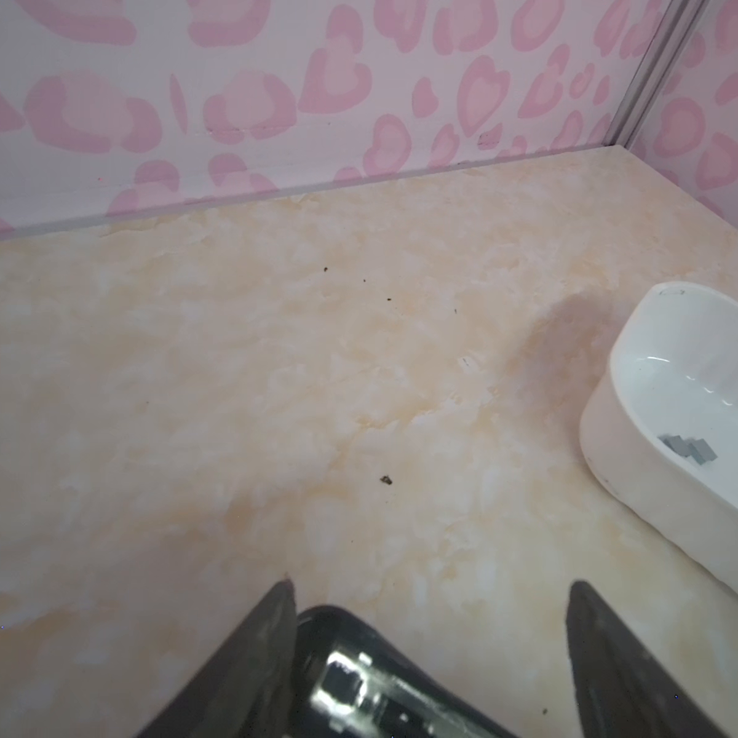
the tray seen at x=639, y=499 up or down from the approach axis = down
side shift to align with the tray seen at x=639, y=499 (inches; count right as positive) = +4.8
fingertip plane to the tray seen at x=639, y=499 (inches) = 4.6
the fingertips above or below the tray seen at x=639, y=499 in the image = below
